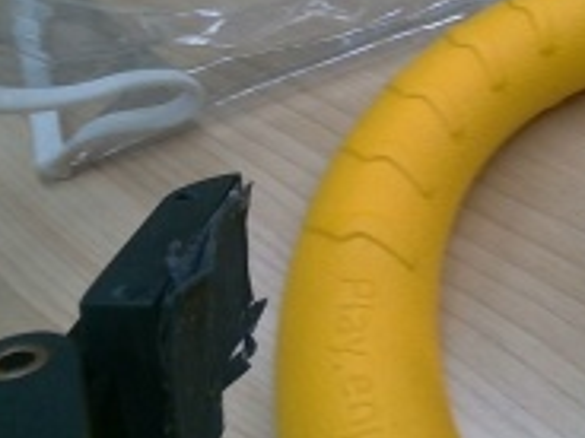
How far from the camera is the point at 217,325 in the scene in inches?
3.40

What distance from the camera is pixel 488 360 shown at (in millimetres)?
183

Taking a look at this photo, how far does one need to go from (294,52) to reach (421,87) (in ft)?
0.334

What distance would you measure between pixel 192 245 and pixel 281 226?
0.147 metres

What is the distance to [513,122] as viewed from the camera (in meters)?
0.209

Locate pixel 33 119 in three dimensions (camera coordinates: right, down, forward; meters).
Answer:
(-0.102, -0.040, 0.288)

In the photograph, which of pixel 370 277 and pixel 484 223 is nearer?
pixel 370 277

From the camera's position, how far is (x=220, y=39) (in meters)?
0.303

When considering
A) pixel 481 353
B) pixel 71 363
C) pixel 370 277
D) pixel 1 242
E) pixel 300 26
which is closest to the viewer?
pixel 71 363

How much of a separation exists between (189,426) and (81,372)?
15 millimetres

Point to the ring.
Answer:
[370, 207]

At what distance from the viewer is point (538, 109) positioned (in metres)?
0.218

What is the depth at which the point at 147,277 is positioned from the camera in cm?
7.6

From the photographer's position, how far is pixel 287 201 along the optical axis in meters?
0.237

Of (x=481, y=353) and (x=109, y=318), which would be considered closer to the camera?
(x=109, y=318)

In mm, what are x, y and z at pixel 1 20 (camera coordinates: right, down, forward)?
(-139, -97, 350)

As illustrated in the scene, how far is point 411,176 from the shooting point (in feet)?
0.594

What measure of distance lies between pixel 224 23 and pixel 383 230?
6.91 inches
